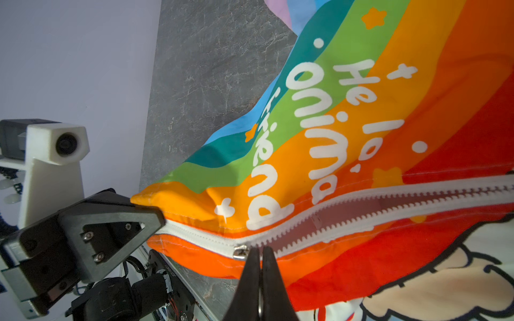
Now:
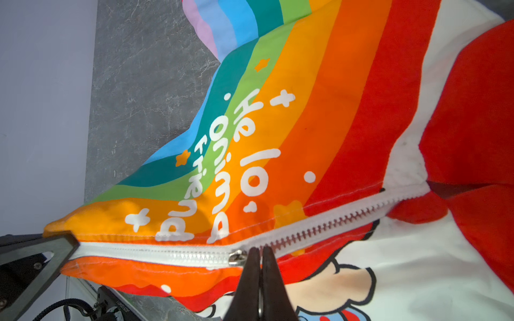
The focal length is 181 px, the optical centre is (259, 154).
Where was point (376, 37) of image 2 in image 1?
out of view
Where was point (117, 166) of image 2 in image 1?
[172, 141]
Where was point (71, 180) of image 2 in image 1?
[132, 152]
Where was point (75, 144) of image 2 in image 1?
[136, 119]
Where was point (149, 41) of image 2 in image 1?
[211, 19]
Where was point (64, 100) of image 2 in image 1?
[131, 79]
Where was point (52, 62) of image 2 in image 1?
[124, 43]
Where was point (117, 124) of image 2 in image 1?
[174, 102]
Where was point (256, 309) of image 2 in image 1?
on the gripper
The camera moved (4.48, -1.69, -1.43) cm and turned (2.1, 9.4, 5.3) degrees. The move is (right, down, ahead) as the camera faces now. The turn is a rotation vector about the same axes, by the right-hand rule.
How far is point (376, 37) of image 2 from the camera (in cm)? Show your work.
In image 1: out of view, so can't triangulate
Estimated depth ~ 14.4 cm
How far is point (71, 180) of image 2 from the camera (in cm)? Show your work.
In image 1: (132, 152)
Lens distortion: small
Without the rotation = (132, 152) rotated by (-2.1, -9.4, -5.3) degrees = (82, 174)
Parallax in x = 82 - 71 = 11 px
Pixels from centre = 82 - 259 = -177 px
Depth = (focal length * move right - pixels from centre * move ahead) / parallax = (181 * 4.48 - (-177) * (-1.43)) / 11 = (810.88 - 253.11) / 11 = 557.77 / 11 = 50.7 cm
